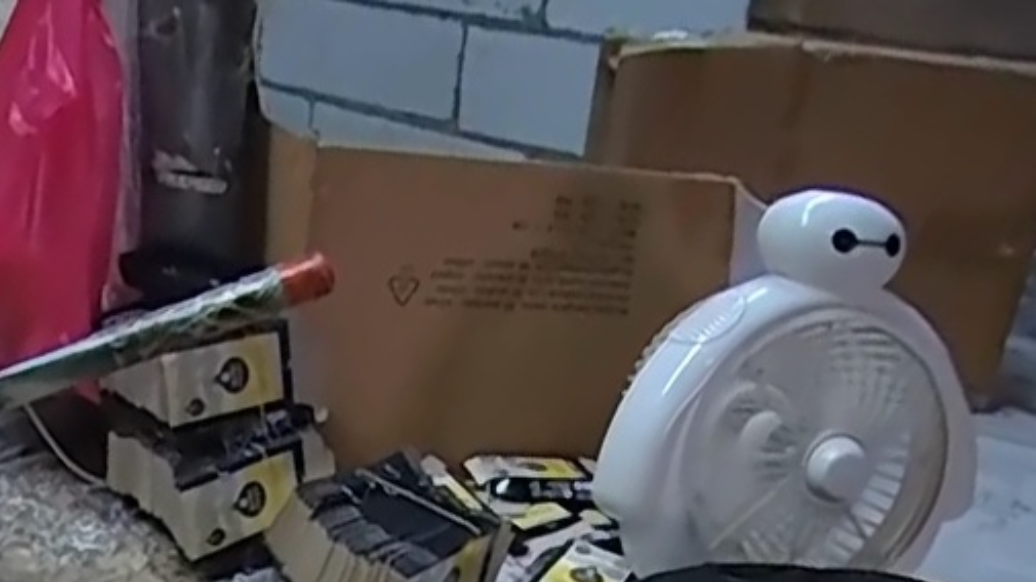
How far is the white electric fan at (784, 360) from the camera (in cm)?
72.0
